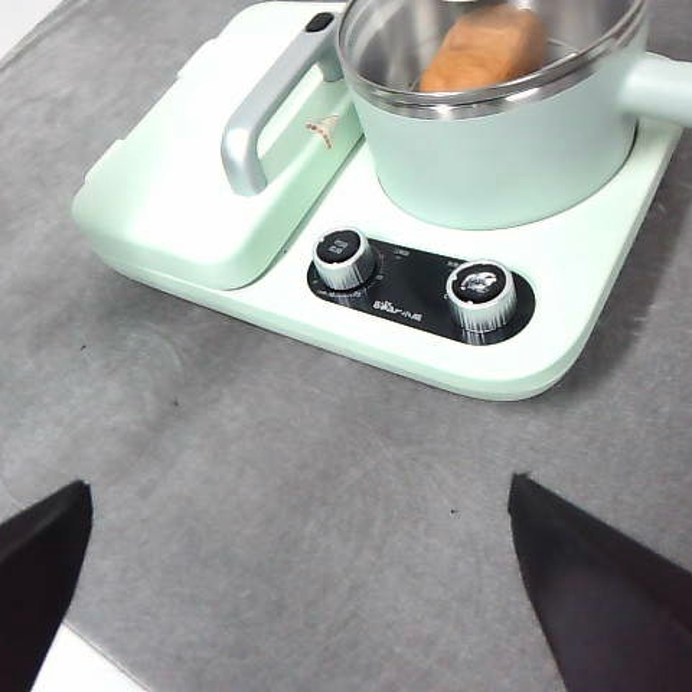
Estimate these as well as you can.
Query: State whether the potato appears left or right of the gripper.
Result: right
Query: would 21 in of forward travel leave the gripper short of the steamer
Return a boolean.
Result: false
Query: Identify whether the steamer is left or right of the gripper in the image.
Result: right
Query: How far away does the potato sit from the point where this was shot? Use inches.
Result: approximately 13.0 in
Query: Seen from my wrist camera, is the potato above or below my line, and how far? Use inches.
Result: up by 3.6 in
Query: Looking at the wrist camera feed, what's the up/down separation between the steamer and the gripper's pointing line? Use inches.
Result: up by 1.5 in
